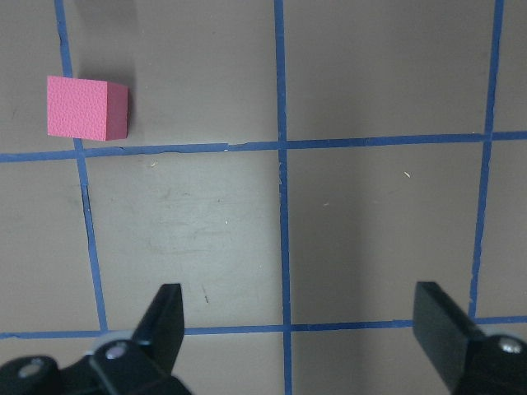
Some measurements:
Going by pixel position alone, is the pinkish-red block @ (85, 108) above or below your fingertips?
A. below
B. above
B.
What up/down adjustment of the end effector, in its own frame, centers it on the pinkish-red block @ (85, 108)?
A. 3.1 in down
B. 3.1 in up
B.
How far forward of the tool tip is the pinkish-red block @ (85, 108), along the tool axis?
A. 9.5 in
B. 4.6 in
A.
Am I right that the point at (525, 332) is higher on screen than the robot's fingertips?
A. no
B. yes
A.
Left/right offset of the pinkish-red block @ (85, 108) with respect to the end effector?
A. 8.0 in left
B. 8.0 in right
A.
